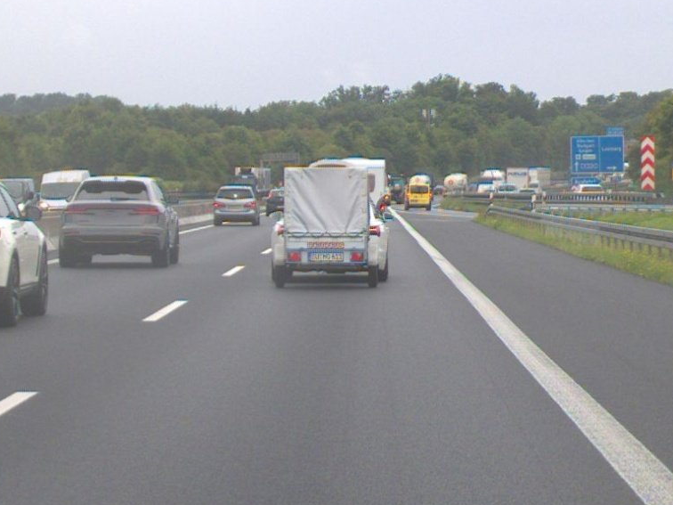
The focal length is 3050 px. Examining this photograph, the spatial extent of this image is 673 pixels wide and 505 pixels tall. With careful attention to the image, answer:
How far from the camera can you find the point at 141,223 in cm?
5586

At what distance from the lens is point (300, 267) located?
44.8 m

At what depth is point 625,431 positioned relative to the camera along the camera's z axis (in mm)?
18889

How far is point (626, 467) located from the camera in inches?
646

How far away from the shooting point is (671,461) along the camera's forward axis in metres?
16.8

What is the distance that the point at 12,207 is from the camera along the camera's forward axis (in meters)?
31.7

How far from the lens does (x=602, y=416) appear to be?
20.0 m
